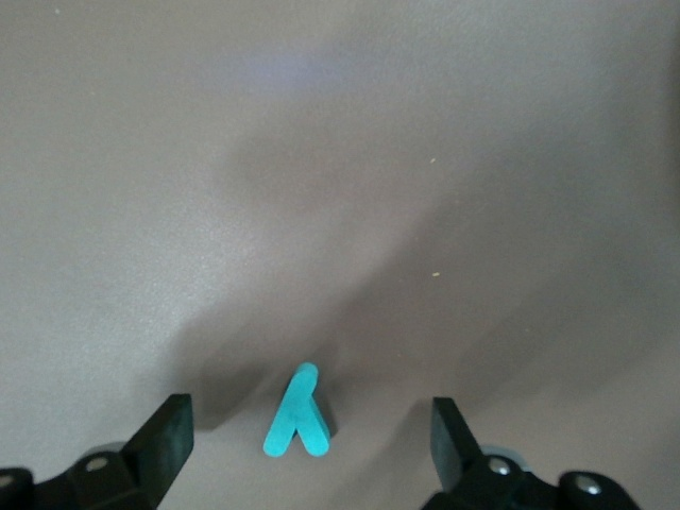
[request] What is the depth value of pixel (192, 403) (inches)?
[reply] roughly 6.0 inches
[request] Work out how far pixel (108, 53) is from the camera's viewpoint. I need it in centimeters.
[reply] roughly 13.7 centimeters
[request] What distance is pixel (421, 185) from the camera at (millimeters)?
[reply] roughly 144 millimeters
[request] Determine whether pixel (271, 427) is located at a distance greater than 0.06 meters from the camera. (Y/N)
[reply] Y
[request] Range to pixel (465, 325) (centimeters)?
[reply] roughly 15.1 centimeters
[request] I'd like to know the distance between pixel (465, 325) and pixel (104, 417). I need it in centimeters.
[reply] roughly 13.9 centimeters
